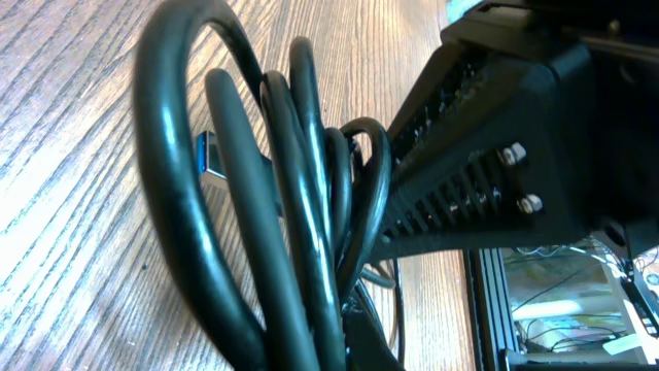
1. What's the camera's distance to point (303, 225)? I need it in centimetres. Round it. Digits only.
7
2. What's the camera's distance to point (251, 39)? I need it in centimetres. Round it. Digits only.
26
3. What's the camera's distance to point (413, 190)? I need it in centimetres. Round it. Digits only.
11
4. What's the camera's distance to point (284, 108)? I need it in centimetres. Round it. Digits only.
8
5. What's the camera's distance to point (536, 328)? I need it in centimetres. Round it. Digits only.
150
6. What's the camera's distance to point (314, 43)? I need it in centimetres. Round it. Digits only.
32
